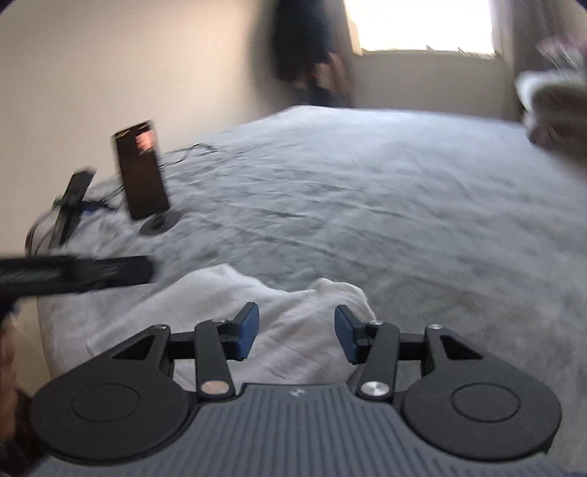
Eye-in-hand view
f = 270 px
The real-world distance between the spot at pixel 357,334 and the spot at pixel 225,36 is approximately 250.1 cm.
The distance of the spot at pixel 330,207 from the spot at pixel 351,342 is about 32.4 cm.
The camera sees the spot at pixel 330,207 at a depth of 39.7 cm.
